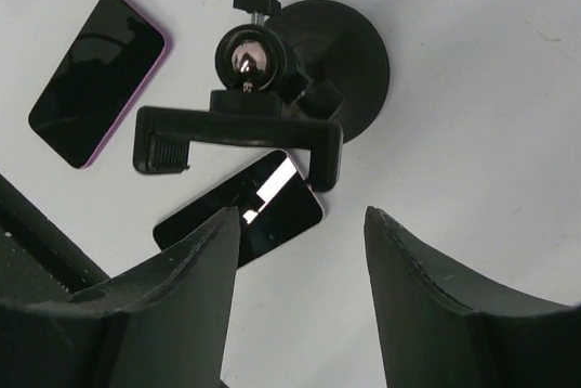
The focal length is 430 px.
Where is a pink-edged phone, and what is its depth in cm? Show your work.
Location: (97, 79)
Edge pixels: (62, 60), (128, 102)
Span in pixels = √((128 - 62)² + (102 - 60)²) = 78 px
Real span ≈ 6.9 cm
Distance from the camera = focal length × real span / span in pixels = 430 × 6.9 / 78 = 38.0 cm
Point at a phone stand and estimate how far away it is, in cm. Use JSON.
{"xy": [327, 64], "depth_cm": 31.8}
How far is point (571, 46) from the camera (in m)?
0.295
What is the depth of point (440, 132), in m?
0.320
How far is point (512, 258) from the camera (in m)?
0.326
